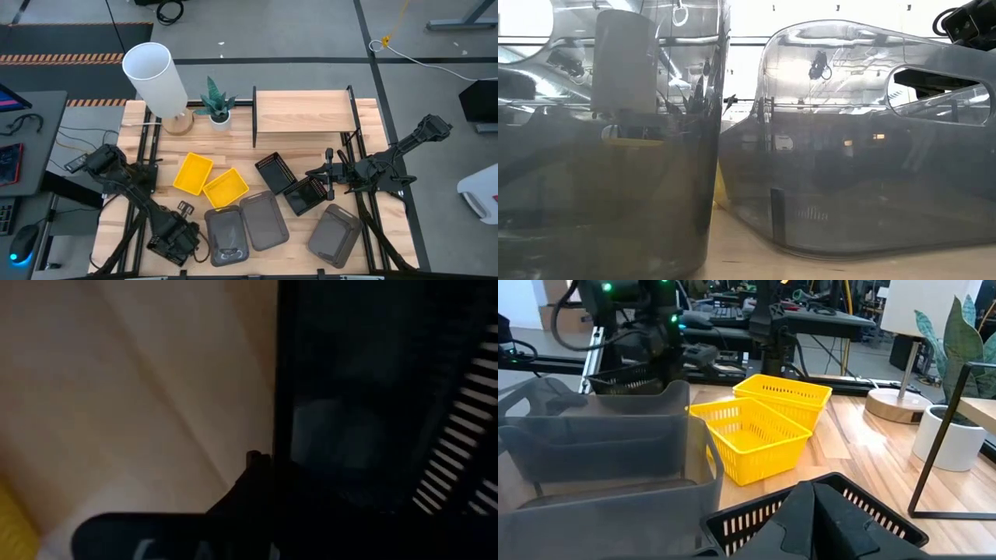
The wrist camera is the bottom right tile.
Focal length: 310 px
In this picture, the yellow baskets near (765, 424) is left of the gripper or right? left
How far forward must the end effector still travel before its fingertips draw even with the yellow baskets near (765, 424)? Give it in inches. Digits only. 14
